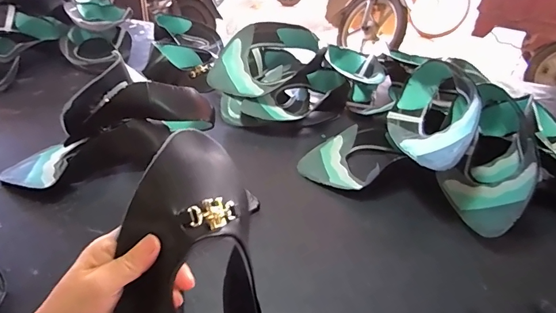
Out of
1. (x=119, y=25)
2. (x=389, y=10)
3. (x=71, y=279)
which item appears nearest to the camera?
(x=71, y=279)

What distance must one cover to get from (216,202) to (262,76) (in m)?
0.579

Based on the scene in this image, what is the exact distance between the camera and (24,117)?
2.536 feet

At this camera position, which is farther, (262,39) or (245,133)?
(262,39)

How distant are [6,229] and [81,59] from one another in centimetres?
58.1

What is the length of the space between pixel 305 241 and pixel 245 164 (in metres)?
0.196

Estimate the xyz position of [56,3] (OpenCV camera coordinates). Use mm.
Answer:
(-583, -403, 1028)

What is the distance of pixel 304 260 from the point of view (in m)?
0.525

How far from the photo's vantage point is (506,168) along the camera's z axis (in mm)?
618

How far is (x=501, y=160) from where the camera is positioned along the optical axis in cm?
63.5

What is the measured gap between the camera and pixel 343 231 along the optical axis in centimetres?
56.4

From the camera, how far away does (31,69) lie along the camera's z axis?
3.125 feet

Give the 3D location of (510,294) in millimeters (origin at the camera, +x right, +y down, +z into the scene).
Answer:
(305, 182, 515)

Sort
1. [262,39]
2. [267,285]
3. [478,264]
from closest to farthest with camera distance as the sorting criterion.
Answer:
[267,285]
[478,264]
[262,39]

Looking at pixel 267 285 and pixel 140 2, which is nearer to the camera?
pixel 267 285

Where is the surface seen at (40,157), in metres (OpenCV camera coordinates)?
(-0.399, 0.001, 0.656)

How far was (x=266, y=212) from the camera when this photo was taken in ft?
1.972

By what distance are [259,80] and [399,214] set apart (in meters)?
0.418

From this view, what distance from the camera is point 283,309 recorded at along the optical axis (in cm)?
47.4

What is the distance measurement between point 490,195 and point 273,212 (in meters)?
0.335

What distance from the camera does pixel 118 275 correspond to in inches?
10.73

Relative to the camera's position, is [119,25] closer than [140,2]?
Yes

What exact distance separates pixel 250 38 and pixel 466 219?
54.4 centimetres
